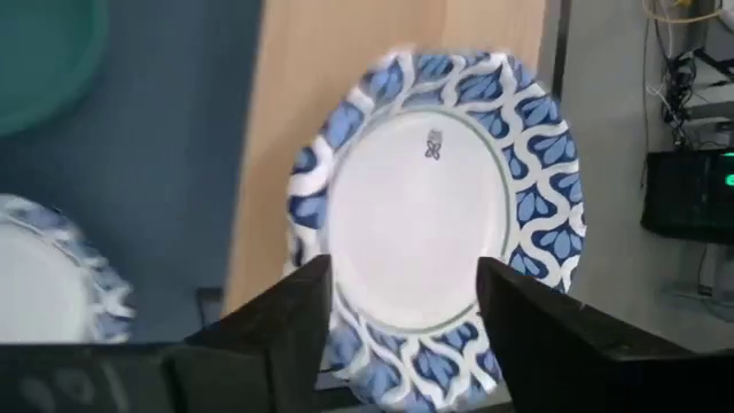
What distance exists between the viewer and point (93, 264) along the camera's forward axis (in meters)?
0.23

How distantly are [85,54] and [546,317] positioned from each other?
331 mm

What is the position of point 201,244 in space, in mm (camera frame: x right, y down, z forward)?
(-142, 31, 318)

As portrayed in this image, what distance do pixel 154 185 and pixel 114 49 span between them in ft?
0.35

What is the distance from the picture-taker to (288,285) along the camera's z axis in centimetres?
8.5

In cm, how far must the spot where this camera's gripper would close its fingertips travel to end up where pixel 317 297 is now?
3.1

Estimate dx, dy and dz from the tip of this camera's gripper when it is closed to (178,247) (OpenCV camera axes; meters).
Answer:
(-0.168, 0.014, 0.200)

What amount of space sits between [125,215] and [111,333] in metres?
0.10

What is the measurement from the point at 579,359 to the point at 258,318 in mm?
56

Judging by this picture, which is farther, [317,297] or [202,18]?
[202,18]

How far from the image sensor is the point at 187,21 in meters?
0.31

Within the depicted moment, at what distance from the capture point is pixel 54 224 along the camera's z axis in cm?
22.7

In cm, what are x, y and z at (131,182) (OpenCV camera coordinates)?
(-18.7, -2.0, 29.3)

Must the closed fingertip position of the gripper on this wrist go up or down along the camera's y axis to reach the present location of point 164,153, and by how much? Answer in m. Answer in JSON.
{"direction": "up", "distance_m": 0.064}

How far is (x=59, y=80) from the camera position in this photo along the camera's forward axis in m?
0.26

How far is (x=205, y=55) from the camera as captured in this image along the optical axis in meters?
0.32

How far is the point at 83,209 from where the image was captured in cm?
27.7

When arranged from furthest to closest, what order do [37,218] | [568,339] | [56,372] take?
[37,218]
[568,339]
[56,372]

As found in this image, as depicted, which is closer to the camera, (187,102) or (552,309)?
(552,309)

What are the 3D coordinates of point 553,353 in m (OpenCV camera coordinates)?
(0.035, 0.027, 0.069)

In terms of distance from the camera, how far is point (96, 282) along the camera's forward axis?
0.23 meters

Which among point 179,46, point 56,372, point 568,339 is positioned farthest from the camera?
point 179,46

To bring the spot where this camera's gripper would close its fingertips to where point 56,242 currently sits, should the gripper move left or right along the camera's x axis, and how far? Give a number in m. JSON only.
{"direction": "left", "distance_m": 0.201}

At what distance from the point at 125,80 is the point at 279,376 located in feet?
1.03

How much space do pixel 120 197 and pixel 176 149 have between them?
0.185 feet

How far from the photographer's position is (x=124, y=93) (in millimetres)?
290
